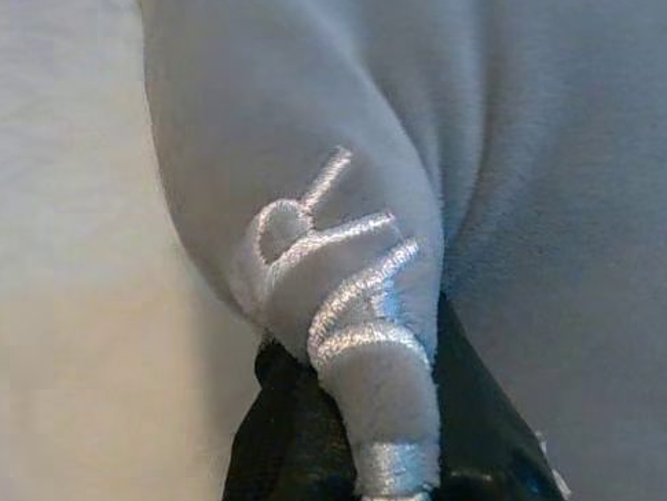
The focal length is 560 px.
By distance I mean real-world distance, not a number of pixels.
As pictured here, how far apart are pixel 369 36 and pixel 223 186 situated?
43mm

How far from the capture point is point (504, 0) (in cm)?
11.3

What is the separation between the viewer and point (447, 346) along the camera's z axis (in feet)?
0.23

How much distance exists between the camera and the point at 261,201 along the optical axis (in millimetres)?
85

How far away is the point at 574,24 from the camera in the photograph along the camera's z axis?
112 millimetres

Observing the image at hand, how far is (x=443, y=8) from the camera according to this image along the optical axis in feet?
0.37

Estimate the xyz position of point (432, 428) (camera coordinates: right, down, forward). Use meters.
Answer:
(0.011, 0.019, 0.060)

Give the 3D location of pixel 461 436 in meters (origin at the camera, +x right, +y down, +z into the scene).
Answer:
(0.014, 0.020, 0.060)

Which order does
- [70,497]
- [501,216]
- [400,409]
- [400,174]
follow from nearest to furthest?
[400,409] → [400,174] → [501,216] → [70,497]

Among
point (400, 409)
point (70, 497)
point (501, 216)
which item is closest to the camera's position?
point (400, 409)

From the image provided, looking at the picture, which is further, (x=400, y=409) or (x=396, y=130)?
(x=396, y=130)

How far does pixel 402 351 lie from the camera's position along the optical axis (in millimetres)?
61

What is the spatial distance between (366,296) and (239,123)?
0.05m

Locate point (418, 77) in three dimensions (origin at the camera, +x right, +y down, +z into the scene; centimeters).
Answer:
(1.6, -3.2, 10.9)

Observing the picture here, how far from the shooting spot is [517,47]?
0.11 metres

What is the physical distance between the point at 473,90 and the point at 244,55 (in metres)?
0.04

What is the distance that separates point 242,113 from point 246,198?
0.02m

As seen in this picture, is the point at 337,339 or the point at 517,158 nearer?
the point at 337,339

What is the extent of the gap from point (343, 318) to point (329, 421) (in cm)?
1.2

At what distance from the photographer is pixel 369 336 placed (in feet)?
0.20

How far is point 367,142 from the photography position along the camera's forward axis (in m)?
0.09

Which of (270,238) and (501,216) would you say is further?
(501,216)

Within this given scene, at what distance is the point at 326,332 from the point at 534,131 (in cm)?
6.5
